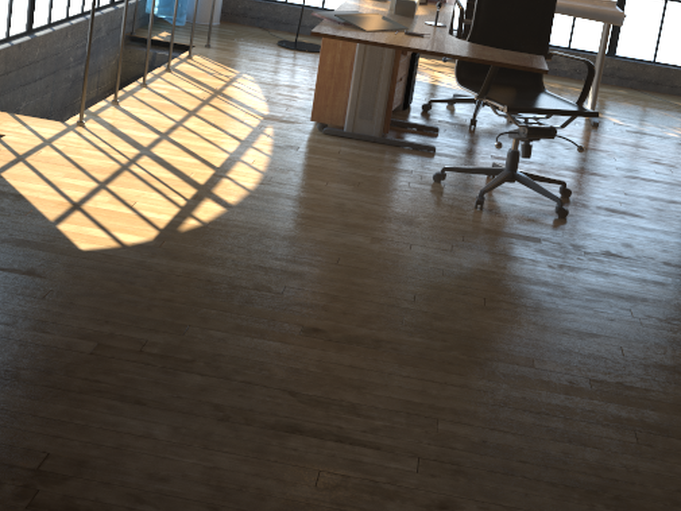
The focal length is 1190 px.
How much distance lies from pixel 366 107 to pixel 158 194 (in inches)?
67.2

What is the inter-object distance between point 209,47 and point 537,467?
18.7 feet

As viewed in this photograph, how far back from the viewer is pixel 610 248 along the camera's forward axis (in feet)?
16.6

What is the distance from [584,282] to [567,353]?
76cm

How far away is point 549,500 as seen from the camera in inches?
117

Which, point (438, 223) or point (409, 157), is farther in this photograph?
point (409, 157)

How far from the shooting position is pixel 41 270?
153 inches

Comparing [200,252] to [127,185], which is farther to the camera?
[127,185]

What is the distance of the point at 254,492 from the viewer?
2.80m

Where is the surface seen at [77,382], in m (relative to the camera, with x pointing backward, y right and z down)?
(-3.19, -0.68, 0.32)

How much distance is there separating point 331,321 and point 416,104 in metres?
3.80

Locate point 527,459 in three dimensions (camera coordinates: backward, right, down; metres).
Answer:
(-3.15, 0.48, 0.52)

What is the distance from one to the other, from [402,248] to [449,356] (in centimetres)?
99

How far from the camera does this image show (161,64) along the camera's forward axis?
8282 millimetres

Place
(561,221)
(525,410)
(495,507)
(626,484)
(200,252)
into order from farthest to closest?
(561,221) > (200,252) > (525,410) > (626,484) > (495,507)

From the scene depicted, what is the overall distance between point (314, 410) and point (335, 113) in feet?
10.7

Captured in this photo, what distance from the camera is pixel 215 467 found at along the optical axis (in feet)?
9.47

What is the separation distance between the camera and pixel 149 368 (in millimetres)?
3325

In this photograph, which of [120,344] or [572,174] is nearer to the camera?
[120,344]

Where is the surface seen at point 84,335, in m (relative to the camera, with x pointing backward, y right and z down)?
(-3.47, -0.73, 0.22)

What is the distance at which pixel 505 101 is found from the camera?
17.4 feet

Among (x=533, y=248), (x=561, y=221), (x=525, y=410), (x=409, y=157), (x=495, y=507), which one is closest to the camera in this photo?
(x=495, y=507)

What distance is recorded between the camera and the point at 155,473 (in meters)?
2.82
